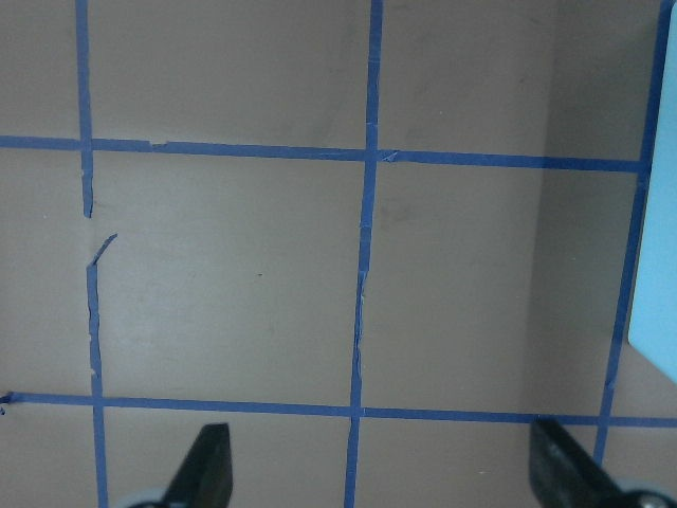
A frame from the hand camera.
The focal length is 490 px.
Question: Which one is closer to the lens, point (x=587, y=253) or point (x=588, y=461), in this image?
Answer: Point (x=588, y=461).

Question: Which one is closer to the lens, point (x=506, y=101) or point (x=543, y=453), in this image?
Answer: Point (x=543, y=453).

